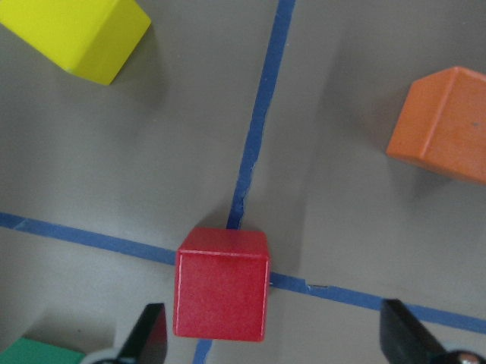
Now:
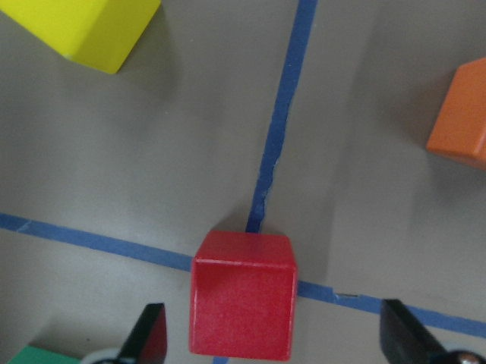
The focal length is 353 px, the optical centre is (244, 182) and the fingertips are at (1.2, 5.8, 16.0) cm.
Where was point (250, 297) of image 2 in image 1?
[228, 284]
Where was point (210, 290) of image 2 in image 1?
[192, 277]
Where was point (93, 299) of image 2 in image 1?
[84, 292]
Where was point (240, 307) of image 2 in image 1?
[219, 293]
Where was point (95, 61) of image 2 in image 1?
[91, 73]
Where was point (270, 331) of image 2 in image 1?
[246, 314]
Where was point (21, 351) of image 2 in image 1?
[15, 342]
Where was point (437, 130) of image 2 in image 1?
[395, 137]
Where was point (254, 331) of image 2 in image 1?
[232, 314]
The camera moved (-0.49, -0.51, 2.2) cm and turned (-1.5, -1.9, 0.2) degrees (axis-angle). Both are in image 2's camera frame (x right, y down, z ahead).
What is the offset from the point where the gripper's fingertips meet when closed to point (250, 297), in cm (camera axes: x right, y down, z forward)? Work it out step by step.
In image 1: (228, 284)
Lens distortion: small
With the camera's turn undone = (228, 284) rotated by (1.5, 1.9, -0.2) degrees = (240, 274)
Disparity in y = 274 - 297 = -23 px
Pixels from centre = 274 - 182 = 92 px
Depth = (focal length · move down - pixels from centre · move ahead) / disparity = (353 · (-0.51) - 92 · 2.2) / (-23) = (-180.03 - 202.4) / (-23) = -382.43 / (-23) = 16.6 cm
Right of the camera = (x - centre x) · depth / focal length = (250 - 244) · 16.6 / 353 = 0.3 cm
Down from the camera = (y - centre y) · depth / focal length = (297 - 182) · 16.6 / 353 = 5.4 cm
From the fingertips = (right, down, depth) - fingertips = (0.3, 5.4, 16.6) - (1.2, 5.8, 16.0) = (-0.9, -0.4, 0.6) cm
Between the fingers? maybe
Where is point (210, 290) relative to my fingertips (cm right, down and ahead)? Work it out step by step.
In image 1: (192, 277)
Lens distortion: small
With the camera's turn undone = (192, 277) rotated by (1.5, 1.9, -0.2) degrees = (205, 267)
Disparity in y = 267 - 290 = -23 px
Pixels from centre = 267 - 182 = 85 px
Depth = (focal length · move down - pixels from centre · move ahead) / disparity = (353 · (-0.51) - 85 · 2.2) / (-23) = (-180.03 - 187) / (-23) = -367.03 / (-23) = 16.0 cm
Right of the camera = (x - centre x) · depth / focal length = (210 - 244) · 16.0 / 353 = -1.5 cm
Down from the camera = (y - centre y) · depth / focal length = (290 - 182) · 16.0 / 353 = 4.9 cm
From the fingertips = (right, down, depth) - fingertips = (-1.5, 4.9, 16.0) - (1.2, 5.8, 16.0) = (-2.7, -0.9, 0.0) cm
Between the fingers? maybe
